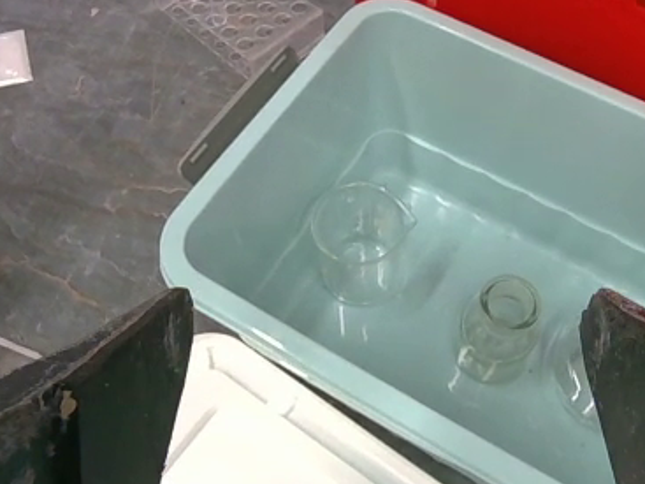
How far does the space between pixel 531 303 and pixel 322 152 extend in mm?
151

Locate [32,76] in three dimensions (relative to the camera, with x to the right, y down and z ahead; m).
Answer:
(-0.232, -0.134, 0.577)

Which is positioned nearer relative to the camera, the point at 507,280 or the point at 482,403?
the point at 507,280

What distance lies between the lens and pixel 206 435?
0.42 m

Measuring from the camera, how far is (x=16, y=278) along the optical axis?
49.0 cm

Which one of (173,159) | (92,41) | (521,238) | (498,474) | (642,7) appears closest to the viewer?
(498,474)

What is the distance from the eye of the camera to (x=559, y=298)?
450 mm

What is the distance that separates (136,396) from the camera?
0.402ft

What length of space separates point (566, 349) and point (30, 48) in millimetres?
487

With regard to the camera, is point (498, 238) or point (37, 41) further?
point (37, 41)

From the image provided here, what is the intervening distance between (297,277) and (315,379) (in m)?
0.16

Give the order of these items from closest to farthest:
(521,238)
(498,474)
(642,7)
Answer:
(498,474), (642,7), (521,238)

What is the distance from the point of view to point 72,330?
1.538 ft

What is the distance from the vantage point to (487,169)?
0.45m

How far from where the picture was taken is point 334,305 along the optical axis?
46.0cm

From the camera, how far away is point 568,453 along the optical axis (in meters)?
0.40

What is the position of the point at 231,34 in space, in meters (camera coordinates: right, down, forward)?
(-0.071, -0.165, 0.553)

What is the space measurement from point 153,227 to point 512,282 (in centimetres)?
26.0

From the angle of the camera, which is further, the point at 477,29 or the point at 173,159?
the point at 173,159

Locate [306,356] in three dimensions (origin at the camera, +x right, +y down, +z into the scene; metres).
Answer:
(-0.006, 0.048, 0.295)

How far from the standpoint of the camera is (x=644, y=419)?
111mm

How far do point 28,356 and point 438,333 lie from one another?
0.861 feet

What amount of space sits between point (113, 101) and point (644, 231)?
408 millimetres
